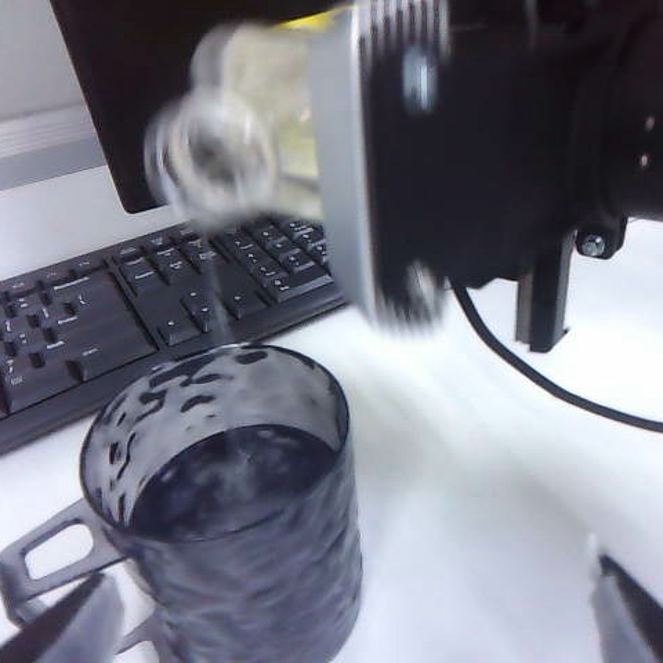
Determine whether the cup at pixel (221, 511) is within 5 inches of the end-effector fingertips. No
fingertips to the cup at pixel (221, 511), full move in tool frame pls Left: 2.5 inches, then down: 3.7 inches, then forward: 4.2 inches
